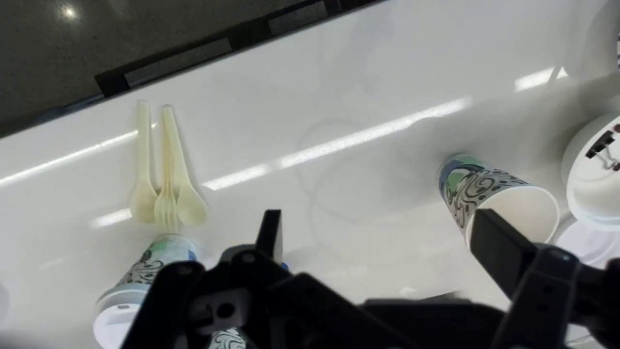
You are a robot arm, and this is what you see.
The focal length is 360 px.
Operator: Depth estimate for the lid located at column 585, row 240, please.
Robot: Approximately 47.9 centimetres.
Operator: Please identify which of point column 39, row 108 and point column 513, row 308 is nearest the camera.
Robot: Point column 513, row 308.
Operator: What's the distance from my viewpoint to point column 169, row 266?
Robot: Approximately 10.8 centimetres.
